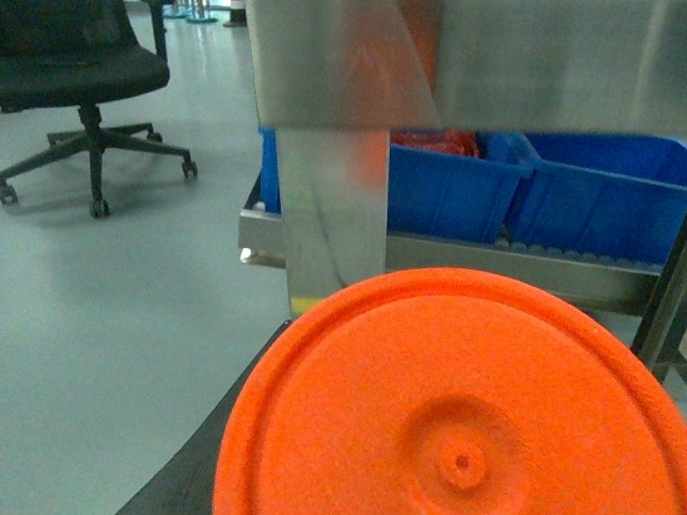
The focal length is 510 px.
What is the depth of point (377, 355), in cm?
7.4
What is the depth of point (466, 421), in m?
0.07
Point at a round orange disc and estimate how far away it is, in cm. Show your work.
Position in the image: (469, 407)
Endpoints: (240, 393), (667, 393)
Apparent size = 667 - 240 = 427 px
Physical size: about 5.9 cm
Distance = focal length * physical size / apparent size = 510 * 5.9 / 427 = 7.0 cm
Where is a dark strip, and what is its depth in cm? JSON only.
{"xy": [199, 462], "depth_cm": 7.0}
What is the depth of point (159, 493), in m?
0.07
